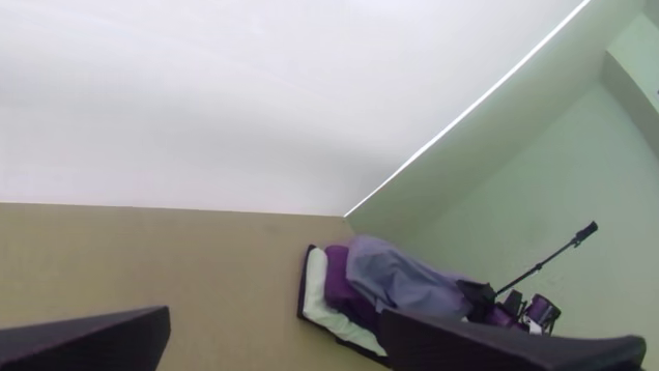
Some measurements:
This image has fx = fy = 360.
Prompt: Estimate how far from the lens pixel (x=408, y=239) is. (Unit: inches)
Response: In camera coordinates, pixel (x=408, y=239) has a depth of 86.3 in.

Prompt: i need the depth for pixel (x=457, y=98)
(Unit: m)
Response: From where the picture was taken, pixel (x=457, y=98) is about 1.035 m away.

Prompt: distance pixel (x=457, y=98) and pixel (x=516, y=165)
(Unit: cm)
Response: Pixel (x=457, y=98) and pixel (x=516, y=165) are 112.1 cm apart.

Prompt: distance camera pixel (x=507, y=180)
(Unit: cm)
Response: From where the picture was taken, pixel (x=507, y=180) is about 192.8 cm away.

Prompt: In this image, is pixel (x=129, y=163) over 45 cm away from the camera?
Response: yes

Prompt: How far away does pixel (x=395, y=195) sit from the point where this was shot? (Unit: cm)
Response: The estimated depth of pixel (x=395, y=195) from the camera is 142.6 cm.

